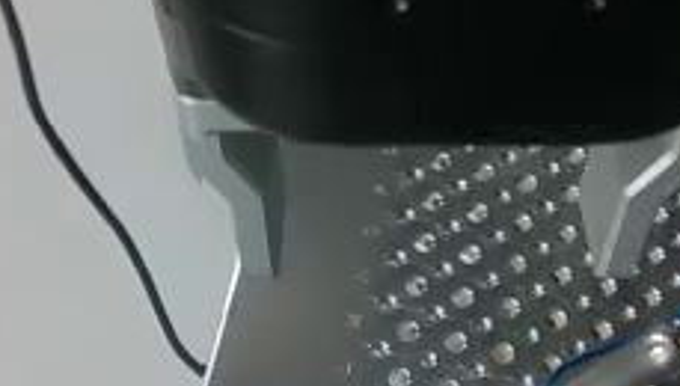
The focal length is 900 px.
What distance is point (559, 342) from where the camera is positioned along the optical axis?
0.368m

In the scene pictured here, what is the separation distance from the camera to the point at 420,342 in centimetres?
36.1

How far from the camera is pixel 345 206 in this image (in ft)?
1.252

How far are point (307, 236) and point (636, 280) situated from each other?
143 millimetres

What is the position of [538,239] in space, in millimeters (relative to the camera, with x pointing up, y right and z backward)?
(-20, 86, -387)

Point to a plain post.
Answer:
(589, 381)

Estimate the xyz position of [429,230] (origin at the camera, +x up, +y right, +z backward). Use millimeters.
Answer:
(-16, 38, -382)

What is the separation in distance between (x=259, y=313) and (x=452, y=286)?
0.264ft

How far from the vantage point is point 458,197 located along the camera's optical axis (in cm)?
39.0

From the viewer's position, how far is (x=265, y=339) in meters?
0.354

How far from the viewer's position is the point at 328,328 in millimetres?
359

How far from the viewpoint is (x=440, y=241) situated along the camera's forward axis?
1.248ft

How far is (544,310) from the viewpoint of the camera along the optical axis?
37.4 centimetres
